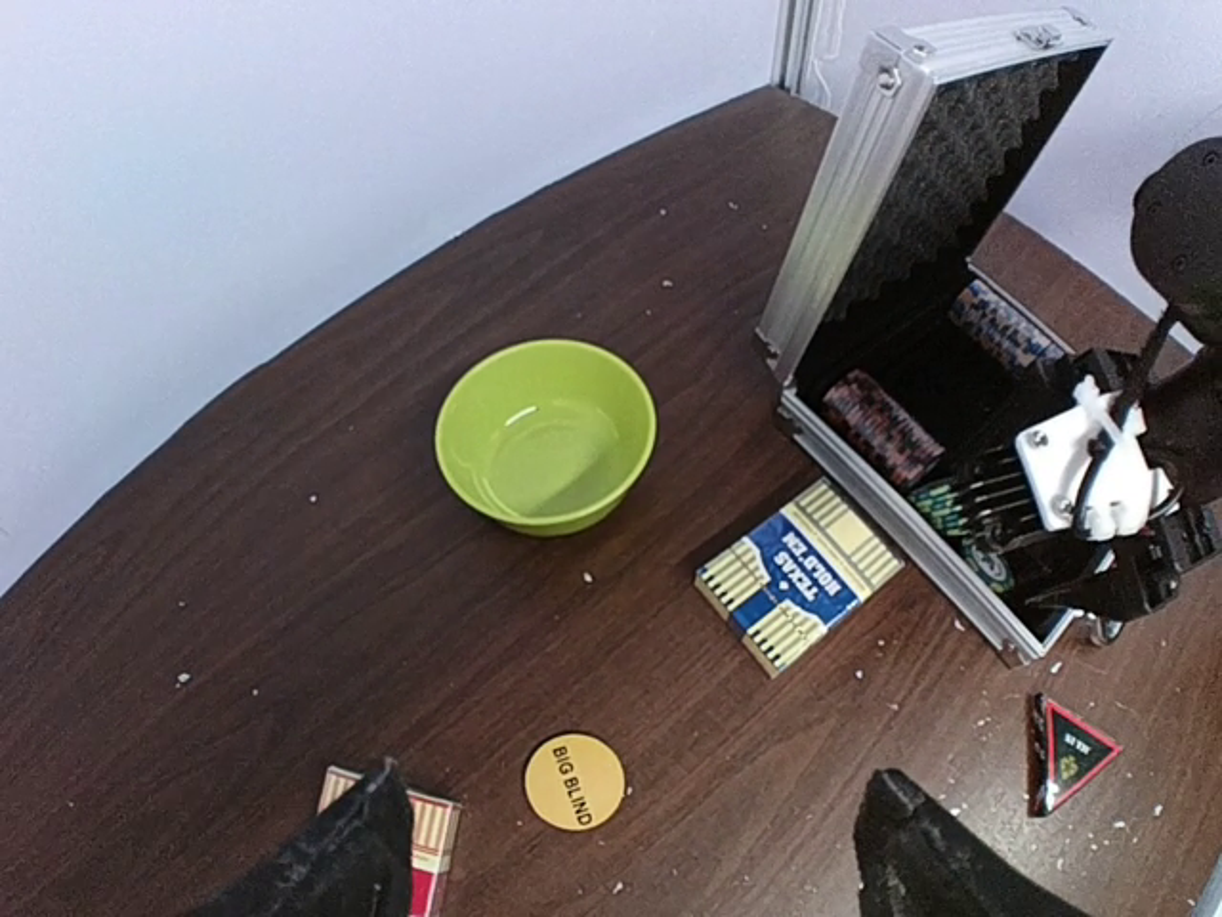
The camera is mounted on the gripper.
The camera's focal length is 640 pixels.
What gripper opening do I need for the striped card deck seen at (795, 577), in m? 0.064m
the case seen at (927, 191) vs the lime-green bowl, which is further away The lime-green bowl
